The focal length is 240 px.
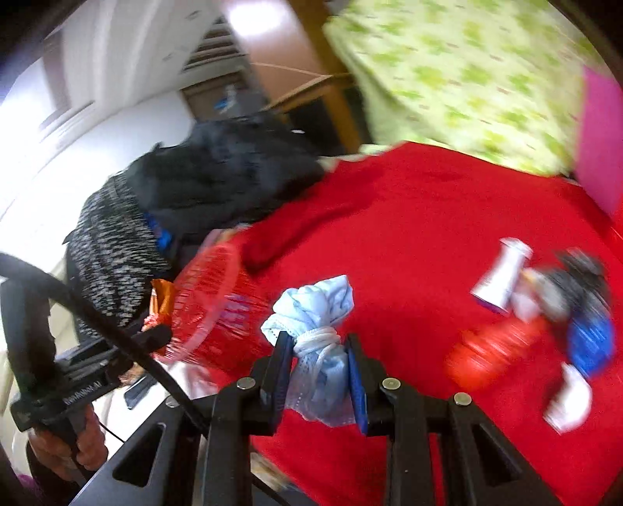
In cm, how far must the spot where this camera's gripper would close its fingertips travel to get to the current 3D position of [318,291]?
2.8

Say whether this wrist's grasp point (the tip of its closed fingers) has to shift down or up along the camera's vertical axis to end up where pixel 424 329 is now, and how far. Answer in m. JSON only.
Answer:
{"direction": "down", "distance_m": 0.037}

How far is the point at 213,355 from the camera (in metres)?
0.321

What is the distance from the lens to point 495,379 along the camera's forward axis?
0.605 feet

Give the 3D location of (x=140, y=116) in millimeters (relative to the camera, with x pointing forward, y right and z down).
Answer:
(2631, -3018, -2738)

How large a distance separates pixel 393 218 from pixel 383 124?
2.333 ft

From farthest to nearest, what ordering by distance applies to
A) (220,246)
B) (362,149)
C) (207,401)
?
(362,149) > (220,246) > (207,401)

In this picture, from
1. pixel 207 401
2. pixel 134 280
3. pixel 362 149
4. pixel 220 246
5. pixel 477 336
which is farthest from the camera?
pixel 362 149

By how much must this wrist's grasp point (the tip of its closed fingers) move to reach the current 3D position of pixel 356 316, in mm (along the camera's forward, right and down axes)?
(235, 63, 28)

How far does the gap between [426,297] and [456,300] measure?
0.156ft

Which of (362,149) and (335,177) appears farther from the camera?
(362,149)

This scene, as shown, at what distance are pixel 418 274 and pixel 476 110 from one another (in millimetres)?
790

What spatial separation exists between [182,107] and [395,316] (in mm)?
4928

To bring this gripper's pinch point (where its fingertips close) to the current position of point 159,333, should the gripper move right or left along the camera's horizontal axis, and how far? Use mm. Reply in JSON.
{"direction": "left", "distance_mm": 127}

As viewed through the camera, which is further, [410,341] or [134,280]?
[134,280]

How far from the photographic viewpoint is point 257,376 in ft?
0.272

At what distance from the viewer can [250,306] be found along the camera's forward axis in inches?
13.84

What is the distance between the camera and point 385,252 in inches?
17.76

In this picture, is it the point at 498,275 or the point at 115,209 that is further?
the point at 115,209

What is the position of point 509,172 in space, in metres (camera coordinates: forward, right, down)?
(0.487, 0.578, -0.304)

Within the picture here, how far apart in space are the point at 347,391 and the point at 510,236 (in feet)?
1.433

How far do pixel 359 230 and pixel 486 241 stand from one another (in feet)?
0.940

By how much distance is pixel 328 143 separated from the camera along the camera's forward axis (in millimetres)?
1022

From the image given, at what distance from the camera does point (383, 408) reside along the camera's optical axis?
0.068 meters

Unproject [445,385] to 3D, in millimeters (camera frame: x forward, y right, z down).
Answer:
(225, 151, 128)

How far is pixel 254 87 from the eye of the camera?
157.35 inches

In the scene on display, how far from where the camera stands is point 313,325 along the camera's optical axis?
4.73 inches
